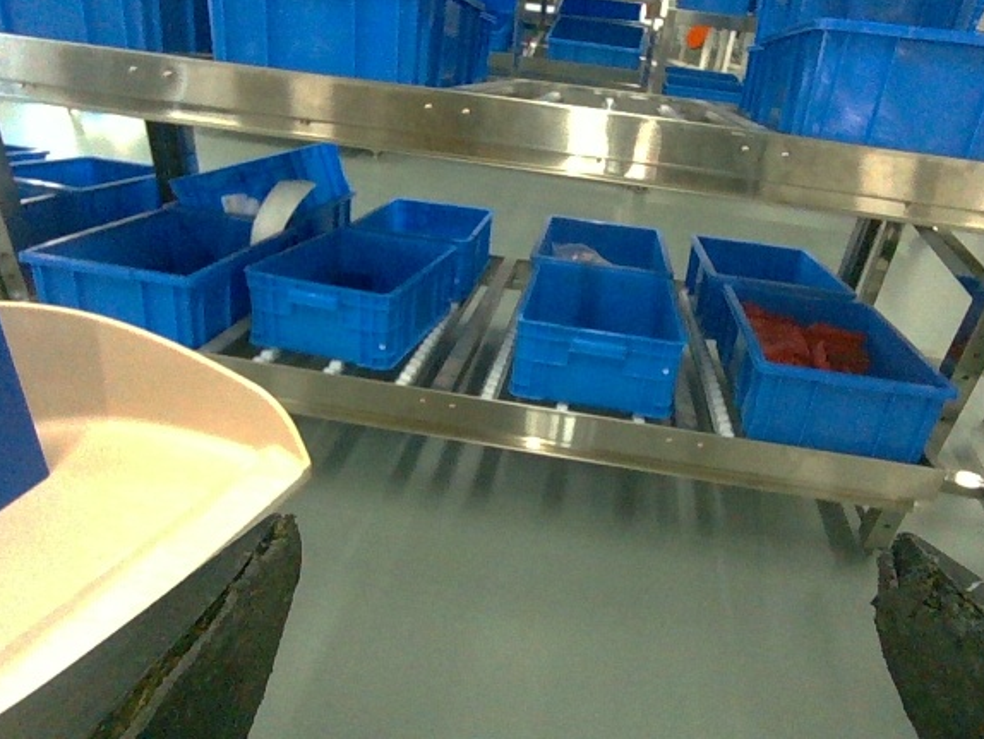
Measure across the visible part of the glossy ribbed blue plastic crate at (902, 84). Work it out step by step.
True size ≈ 16.7 cm
Endpoints: (895, 148), (910, 27)
Apparent size = √((910 − 895)² + (148 − 27)²) = 122 px
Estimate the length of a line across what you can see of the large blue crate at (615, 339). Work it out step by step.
True size ≈ 30.8 cm
Endpoints: (518, 325), (683, 350)
Apparent size = √((683 − 518)² + (350 − 325)²) = 167 px
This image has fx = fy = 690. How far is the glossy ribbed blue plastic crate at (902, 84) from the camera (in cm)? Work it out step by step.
Depth = focal length × true size / apparent size = 690 × 16.7 / 122 = 94.5 cm
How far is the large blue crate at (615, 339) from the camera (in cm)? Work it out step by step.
Depth = focal length × true size / apparent size = 690 × 30.8 / 167 = 127.3 cm
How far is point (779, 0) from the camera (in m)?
1.548
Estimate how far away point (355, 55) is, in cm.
104.4
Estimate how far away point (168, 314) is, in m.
1.337
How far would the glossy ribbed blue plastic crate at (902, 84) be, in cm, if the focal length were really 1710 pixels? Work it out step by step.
Depth = focal length × true size / apparent size = 1710 × 16.7 / 122 = 234.1 cm
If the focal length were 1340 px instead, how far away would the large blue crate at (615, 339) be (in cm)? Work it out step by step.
Depth = focal length × true size / apparent size = 1340 × 30.8 / 167 = 247.1 cm
